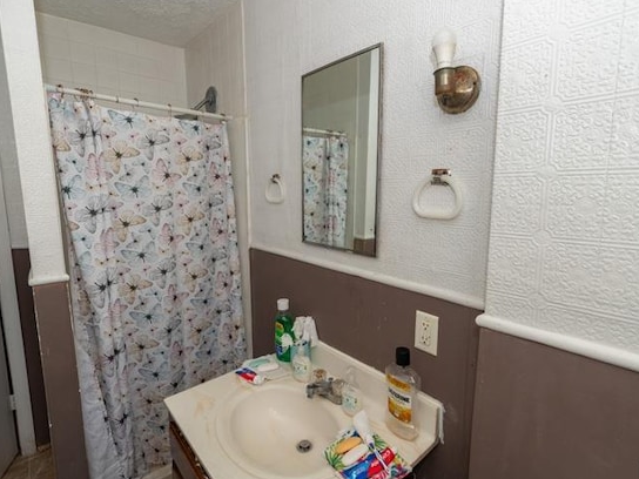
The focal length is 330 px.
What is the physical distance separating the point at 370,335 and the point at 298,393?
35 cm

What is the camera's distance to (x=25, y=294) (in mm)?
1850

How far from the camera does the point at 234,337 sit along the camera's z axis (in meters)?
1.76

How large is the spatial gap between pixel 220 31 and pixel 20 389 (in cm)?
219

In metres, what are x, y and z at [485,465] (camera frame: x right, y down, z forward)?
(0.37, 0.50, 0.70)

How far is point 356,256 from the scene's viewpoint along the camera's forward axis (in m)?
1.08

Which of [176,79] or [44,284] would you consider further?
[176,79]

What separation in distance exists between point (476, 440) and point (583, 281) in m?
0.43

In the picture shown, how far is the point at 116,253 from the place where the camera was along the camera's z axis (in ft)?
4.79

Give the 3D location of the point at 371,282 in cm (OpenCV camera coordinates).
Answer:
(17, 14, 102)

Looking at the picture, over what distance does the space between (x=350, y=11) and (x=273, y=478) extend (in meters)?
1.33

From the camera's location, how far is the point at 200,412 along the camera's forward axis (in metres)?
1.06

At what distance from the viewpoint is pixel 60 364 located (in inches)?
50.8

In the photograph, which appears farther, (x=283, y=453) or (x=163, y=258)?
(x=163, y=258)

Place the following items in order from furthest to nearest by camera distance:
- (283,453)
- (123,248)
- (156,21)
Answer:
(156,21)
(123,248)
(283,453)

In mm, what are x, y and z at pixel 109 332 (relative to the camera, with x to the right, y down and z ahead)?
(-855, 384, 1408)

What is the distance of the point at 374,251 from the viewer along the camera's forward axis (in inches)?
39.6

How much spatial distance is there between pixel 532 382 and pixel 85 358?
60.7 inches

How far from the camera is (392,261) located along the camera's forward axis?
3.14 ft

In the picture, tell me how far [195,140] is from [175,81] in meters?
0.83

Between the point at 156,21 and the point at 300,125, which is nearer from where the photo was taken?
the point at 300,125

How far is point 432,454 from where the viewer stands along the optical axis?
0.89 m

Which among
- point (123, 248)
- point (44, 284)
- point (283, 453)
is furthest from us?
point (123, 248)
